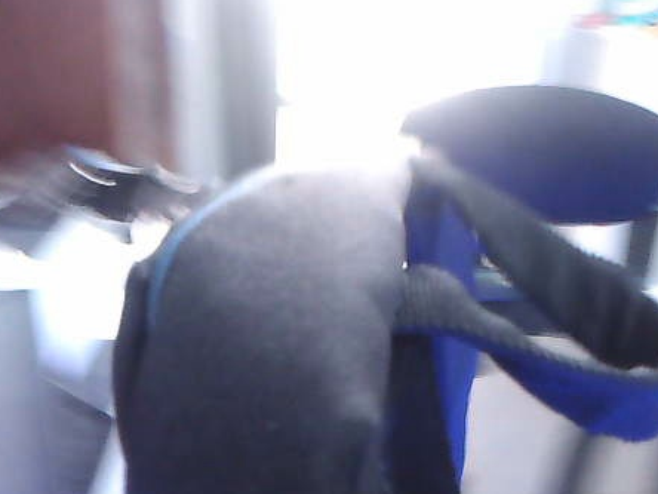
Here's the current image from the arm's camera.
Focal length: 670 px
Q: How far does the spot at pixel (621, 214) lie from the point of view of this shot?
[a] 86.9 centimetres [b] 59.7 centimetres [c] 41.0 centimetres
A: [b]
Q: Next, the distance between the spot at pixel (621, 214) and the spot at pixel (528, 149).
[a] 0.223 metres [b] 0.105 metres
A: [b]
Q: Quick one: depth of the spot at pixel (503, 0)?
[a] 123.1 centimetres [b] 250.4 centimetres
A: [b]
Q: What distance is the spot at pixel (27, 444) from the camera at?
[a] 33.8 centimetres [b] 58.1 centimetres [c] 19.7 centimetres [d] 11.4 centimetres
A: [a]
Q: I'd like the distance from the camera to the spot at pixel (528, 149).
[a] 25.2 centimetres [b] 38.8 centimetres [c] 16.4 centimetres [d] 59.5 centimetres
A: [d]
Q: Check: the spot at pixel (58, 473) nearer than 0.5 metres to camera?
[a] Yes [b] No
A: [a]
